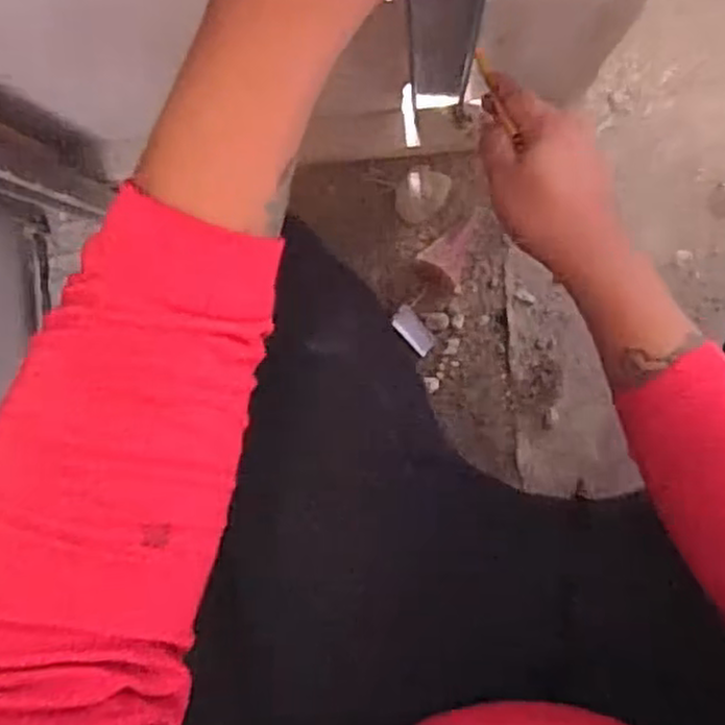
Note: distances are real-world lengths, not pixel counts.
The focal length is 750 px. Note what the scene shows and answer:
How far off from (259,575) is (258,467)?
6.2cm

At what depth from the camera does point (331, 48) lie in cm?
24.1

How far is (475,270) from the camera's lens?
2.543 feet

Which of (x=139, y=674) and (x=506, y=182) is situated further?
(x=506, y=182)

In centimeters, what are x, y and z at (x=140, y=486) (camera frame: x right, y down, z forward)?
(-7.4, 4.1, 25.9)

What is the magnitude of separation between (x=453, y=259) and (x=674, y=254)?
234 mm

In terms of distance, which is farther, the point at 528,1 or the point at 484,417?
the point at 484,417

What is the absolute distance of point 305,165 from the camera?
0.717m

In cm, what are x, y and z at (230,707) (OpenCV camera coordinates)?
(-7.4, 19.5, 43.9)

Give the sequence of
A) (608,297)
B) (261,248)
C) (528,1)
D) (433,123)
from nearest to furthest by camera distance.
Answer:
(261,248) < (608,297) < (528,1) < (433,123)

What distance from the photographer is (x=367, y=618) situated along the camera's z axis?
443 millimetres

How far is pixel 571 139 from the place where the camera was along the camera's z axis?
445 millimetres

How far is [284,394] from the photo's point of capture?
1.465 ft

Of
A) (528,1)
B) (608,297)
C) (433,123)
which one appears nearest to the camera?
(608,297)

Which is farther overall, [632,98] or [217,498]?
[632,98]

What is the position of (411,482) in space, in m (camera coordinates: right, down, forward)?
(0.031, 0.074, 0.464)

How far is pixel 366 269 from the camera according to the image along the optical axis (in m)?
0.767

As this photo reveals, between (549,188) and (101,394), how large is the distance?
1.007 ft

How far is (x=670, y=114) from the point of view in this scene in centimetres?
75.4

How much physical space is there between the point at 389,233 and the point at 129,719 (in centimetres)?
57.7

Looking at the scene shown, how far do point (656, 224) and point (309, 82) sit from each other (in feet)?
2.002

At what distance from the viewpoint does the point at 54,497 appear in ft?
0.820

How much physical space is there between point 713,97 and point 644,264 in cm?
43.8
